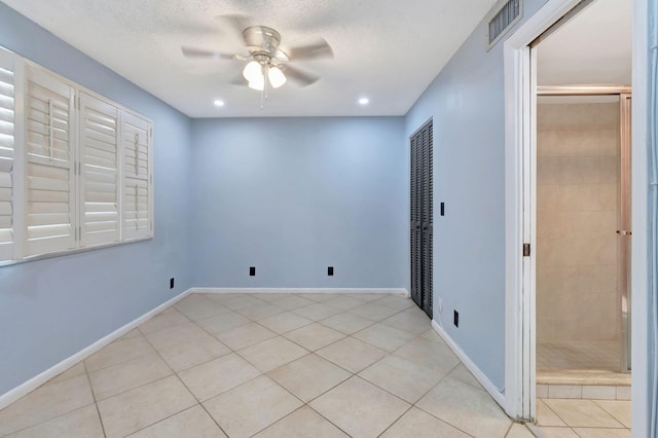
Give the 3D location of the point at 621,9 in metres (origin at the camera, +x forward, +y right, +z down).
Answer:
(1.54, 1.69, -1.21)

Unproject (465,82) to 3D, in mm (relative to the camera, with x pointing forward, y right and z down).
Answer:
(2018, 1028, -1028)

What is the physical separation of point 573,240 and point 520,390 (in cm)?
178

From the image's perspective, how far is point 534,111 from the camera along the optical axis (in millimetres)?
1467

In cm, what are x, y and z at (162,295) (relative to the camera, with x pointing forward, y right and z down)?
(314, -195, 90)

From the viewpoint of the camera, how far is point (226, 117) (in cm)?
374

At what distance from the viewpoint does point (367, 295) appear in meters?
3.69

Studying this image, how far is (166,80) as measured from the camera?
2637 millimetres

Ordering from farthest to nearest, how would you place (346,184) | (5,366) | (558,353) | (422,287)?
(346,184) → (422,287) → (558,353) → (5,366)

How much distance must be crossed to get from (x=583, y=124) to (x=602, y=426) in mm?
2431

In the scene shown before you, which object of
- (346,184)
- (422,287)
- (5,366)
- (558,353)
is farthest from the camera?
(346,184)

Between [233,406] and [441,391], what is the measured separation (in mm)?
1302

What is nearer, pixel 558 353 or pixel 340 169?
pixel 558 353

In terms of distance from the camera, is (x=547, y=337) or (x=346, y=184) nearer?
(x=547, y=337)

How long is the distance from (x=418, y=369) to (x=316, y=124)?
10.2ft

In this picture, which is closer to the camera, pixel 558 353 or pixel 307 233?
pixel 558 353

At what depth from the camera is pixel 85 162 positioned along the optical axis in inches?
84.0

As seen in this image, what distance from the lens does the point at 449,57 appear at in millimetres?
2221

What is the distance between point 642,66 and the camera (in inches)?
33.7

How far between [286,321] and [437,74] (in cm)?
288

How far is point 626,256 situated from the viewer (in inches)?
77.0

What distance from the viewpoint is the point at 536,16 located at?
1.31 meters

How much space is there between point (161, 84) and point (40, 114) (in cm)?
117
